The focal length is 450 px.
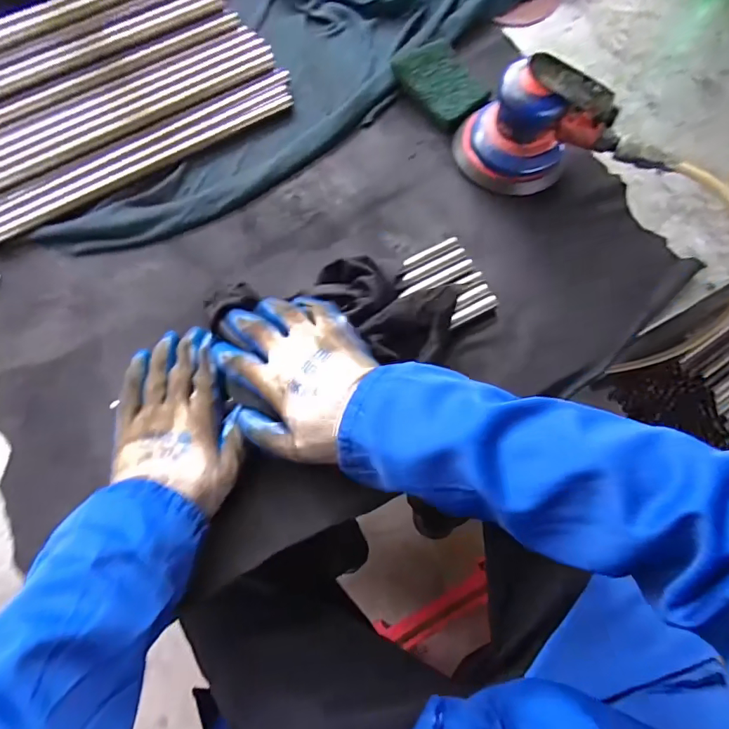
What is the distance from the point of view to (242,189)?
47.5 cm

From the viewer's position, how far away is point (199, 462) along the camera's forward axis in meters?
0.347

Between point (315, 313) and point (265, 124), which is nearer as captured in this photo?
point (315, 313)

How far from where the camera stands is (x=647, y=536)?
249 millimetres

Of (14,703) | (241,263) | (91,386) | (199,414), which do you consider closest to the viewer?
(14,703)

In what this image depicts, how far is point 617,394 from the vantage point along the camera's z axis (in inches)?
38.26

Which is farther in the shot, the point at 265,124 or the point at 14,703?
the point at 265,124

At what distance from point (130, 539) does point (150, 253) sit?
0.294 meters

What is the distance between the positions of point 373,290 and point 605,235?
0.255 meters

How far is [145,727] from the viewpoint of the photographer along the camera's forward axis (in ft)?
3.139

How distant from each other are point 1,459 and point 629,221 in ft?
2.059

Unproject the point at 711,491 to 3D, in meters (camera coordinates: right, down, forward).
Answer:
(0.180, 0.066, 0.235)

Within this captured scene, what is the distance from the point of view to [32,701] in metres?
0.228

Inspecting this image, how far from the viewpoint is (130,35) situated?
0.510 m

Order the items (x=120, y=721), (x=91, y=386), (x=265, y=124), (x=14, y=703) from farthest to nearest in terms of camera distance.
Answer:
(x=265, y=124), (x=91, y=386), (x=120, y=721), (x=14, y=703)

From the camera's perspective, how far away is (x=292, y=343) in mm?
350

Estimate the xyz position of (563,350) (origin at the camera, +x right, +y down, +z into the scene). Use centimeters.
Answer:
(18.1, -1.3, 41.2)

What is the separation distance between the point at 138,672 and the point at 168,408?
18.0 cm

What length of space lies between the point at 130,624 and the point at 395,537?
77.2 cm

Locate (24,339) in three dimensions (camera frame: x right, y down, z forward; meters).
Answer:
(-0.318, -0.023, 0.423)

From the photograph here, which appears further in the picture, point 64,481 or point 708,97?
point 708,97

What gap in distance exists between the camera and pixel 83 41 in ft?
1.658

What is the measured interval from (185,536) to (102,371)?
184mm
